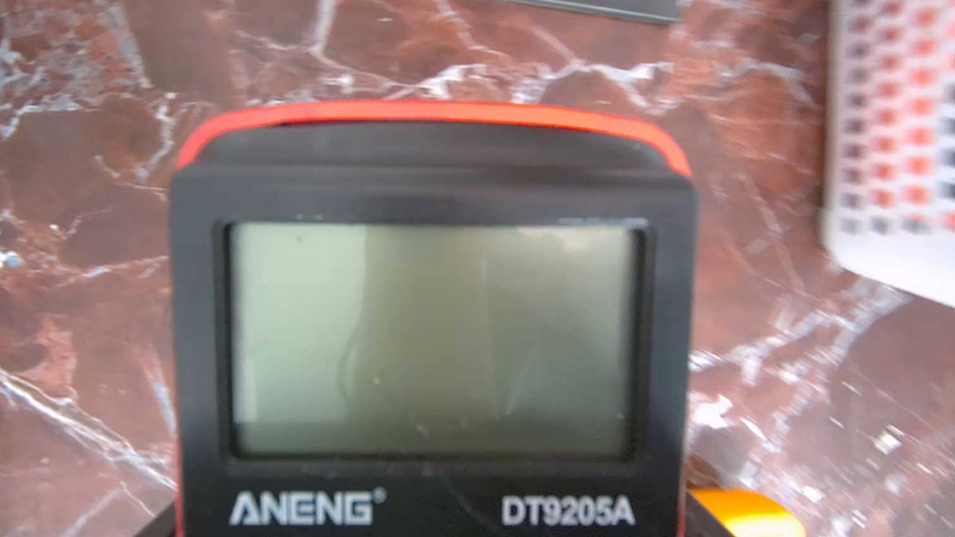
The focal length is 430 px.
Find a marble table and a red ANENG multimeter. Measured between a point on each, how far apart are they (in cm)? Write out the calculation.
Marble table: pixel (25, 272), depth ~ 16.2 cm
Red ANENG multimeter: pixel (430, 193), depth ~ 6.3 cm
Gap in the image plane ~ 15.5 cm
Depth gap = 16.2 - 6.3 = 9.9 cm
Distance = sqrt(gap in the image plane**2 + depth gap**2) = sqrt(15.5**2 + 9.9**2) = 18.4 cm
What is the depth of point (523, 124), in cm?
6.8
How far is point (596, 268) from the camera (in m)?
0.065
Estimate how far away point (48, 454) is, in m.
0.165
